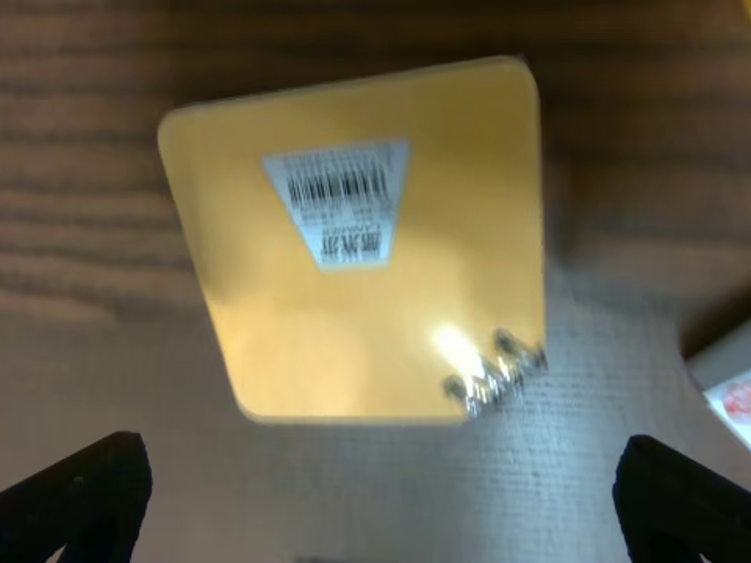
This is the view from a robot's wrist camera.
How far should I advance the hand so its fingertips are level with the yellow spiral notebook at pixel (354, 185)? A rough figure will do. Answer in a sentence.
Looking down the gripper's axis, the fingertips are behind the yellow spiral notebook at pixel (354, 185) by 3 cm.
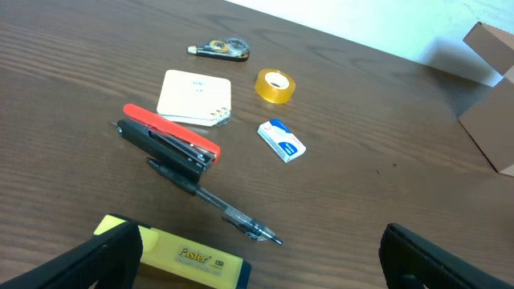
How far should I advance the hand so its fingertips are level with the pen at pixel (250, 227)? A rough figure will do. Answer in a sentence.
Looking down the gripper's axis, the fingertips are behind the pen at pixel (250, 227) by 10 cm.
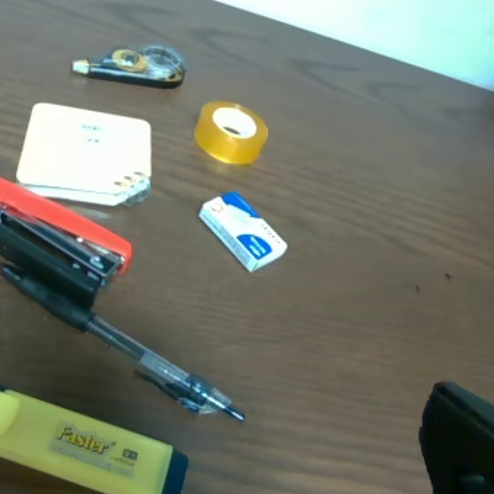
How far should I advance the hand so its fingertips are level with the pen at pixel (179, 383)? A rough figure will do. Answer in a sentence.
Looking down the gripper's axis, the fingertips are behind the pen at pixel (179, 383) by 10 cm.
